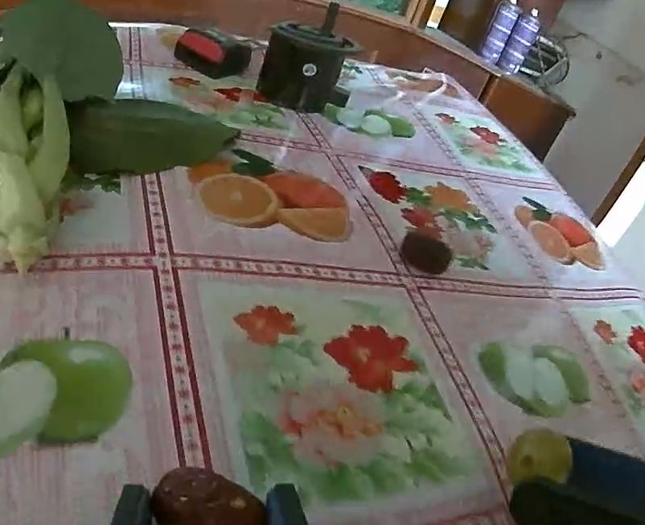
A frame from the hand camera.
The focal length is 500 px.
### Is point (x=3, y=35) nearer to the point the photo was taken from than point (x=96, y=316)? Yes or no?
No

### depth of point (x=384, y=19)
Looks like 116.4cm.

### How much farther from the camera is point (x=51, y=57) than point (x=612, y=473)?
By about 7.8cm.

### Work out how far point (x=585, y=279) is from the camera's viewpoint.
Approximately 33.1cm.

